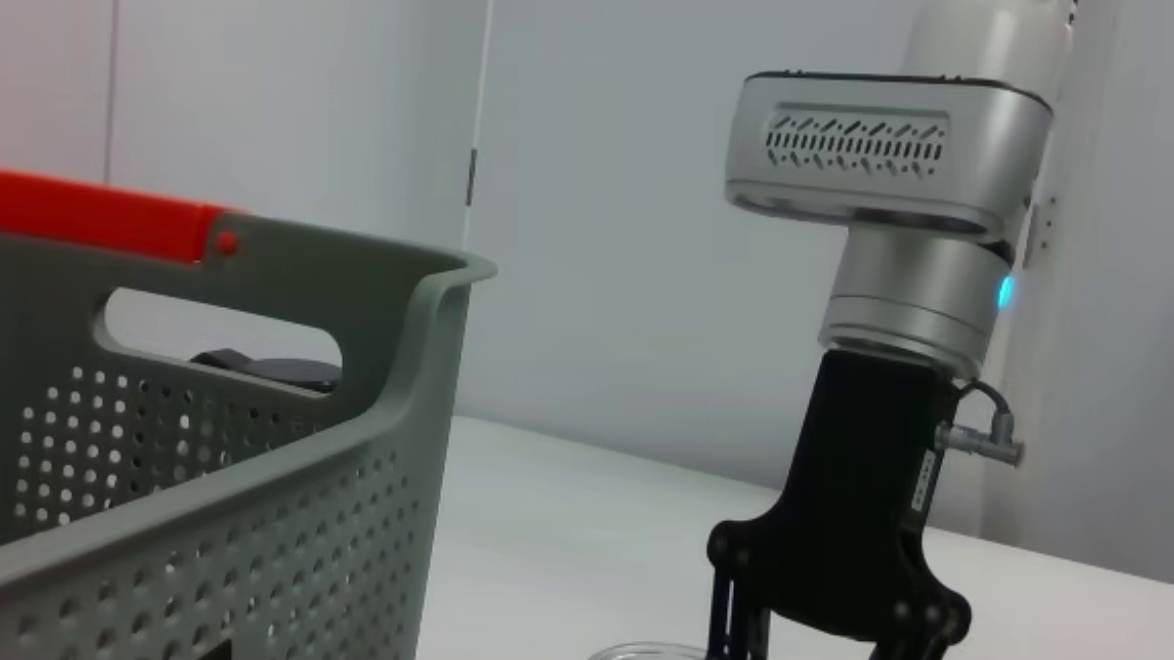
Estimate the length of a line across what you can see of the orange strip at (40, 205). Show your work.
Physical size: about 2.5 cm
Endpoints: (37, 237), (44, 176)
Size in the image = sqrt((44 - 37)^2 + (237 - 176)^2) = 61 px
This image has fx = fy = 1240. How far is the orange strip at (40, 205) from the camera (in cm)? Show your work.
Depth = focal length * physical size / size in the image = 1240 * 2.5 / 61 = 50.8 cm
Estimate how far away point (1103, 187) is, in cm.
81.5
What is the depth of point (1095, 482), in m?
0.842
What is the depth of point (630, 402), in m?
0.933
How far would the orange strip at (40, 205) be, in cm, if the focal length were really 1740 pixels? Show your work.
Depth = focal length * physical size / size in the image = 1740 * 2.5 / 61 = 71.3 cm
